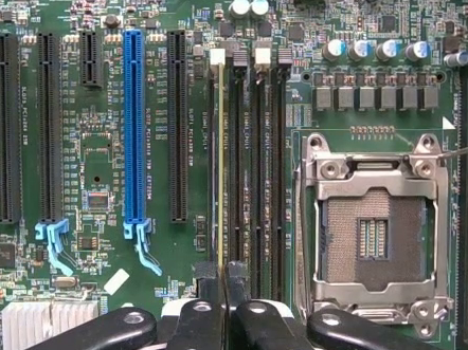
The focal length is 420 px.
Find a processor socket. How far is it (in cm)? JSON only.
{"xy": [375, 225], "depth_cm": 20.4}
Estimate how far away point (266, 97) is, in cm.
20.2
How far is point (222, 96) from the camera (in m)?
0.183
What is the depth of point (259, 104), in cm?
20.2
